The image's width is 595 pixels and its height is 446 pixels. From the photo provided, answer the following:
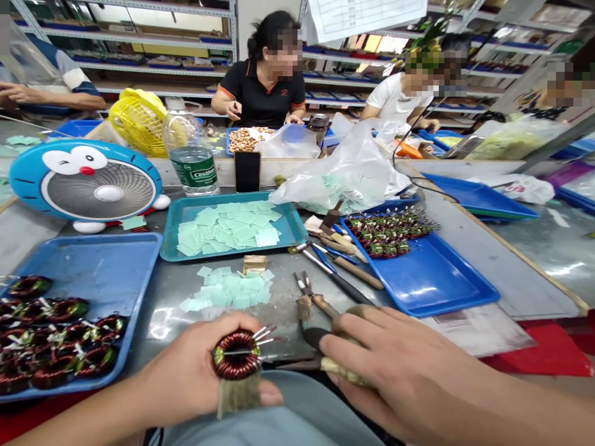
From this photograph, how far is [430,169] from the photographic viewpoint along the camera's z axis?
2.589ft

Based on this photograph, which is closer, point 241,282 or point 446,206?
point 241,282

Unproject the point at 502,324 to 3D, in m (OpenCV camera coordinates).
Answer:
(0.430, 0.288, 0.488)

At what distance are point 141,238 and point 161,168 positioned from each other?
29.1cm

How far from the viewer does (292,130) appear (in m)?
0.571

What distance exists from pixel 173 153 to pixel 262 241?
340 mm

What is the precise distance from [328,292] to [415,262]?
0.268 m

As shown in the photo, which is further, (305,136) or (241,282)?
(305,136)

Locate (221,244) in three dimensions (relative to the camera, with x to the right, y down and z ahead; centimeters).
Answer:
(-18.5, 6.8, 45.3)

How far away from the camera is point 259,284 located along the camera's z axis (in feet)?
1.336

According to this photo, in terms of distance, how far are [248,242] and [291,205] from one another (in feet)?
0.601

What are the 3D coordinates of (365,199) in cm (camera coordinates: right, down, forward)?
(16.9, -7.9, 52.9)

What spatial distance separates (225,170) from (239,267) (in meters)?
0.379

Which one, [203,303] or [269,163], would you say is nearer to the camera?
[203,303]

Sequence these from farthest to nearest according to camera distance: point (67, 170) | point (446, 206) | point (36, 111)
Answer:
1. point (36, 111)
2. point (446, 206)
3. point (67, 170)

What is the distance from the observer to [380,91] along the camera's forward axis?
109.9cm

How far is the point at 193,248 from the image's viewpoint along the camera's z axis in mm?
434

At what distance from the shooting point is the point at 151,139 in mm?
524

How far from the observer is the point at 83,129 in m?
0.739

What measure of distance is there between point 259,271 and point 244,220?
18.1 centimetres

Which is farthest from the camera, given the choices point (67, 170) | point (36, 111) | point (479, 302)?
point (36, 111)

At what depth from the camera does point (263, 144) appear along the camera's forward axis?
2.014 feet

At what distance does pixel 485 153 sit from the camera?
88.2 cm
